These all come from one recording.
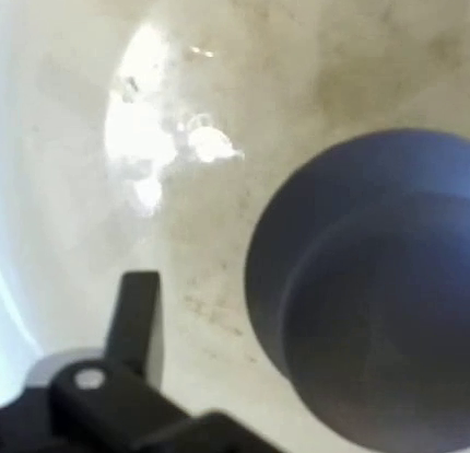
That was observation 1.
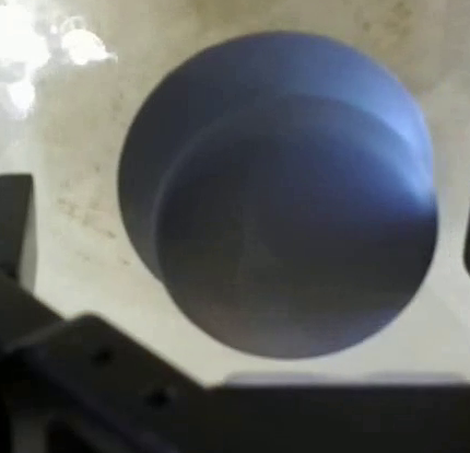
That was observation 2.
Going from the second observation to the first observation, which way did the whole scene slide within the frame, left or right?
right
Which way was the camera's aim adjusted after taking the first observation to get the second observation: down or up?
down
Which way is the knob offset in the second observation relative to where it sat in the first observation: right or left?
left
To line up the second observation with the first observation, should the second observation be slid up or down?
down
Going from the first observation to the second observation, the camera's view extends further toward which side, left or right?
right
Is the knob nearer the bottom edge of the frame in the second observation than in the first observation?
no
